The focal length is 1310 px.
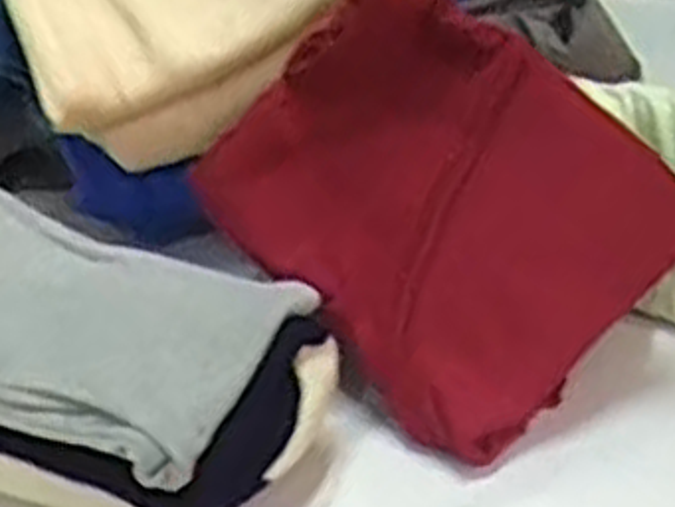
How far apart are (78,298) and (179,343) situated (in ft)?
0.188

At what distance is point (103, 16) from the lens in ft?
2.252

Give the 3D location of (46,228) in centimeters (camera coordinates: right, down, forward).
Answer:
(-14.0, -1.2, 64.2)

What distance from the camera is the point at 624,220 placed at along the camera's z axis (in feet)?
2.041

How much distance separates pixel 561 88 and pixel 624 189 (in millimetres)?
57

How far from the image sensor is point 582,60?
2.435 ft

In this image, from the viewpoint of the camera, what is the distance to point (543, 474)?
593 mm

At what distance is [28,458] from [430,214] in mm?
211

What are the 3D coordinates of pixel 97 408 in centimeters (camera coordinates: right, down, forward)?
(-9.6, 6.2, 53.0)

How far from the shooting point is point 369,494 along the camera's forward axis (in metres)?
0.588

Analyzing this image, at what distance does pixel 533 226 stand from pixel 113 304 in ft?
0.652

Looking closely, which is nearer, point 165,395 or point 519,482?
point 165,395

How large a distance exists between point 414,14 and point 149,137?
170 millimetres

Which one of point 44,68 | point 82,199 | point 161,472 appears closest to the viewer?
point 161,472

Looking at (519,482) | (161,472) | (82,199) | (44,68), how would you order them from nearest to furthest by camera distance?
(161,472), (519,482), (44,68), (82,199)

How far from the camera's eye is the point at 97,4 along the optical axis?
688 mm

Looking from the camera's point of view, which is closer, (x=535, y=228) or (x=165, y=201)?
(x=535, y=228)

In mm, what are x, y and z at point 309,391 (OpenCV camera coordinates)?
(-12, 61, 579)

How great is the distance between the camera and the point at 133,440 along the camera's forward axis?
51.7cm

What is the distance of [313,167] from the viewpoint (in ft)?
1.985

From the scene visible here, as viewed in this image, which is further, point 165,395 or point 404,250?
point 404,250

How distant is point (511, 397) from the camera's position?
611 mm

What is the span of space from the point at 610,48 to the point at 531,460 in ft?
0.860
